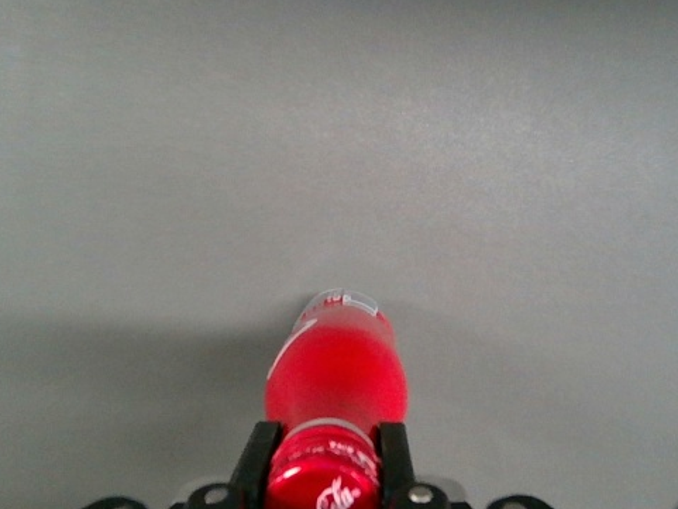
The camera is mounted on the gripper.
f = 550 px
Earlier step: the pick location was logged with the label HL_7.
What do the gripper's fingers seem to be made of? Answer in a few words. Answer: Black plastic with metal screws
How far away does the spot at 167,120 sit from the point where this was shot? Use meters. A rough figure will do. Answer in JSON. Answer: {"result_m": 0.31}
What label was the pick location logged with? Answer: The pick location was logged with the label HL_7.
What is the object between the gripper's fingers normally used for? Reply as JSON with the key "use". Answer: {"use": "holding a drink"}
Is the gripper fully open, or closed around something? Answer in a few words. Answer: Closed around something
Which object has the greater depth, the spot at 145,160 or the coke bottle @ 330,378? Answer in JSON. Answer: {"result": "spot at 145,160"}
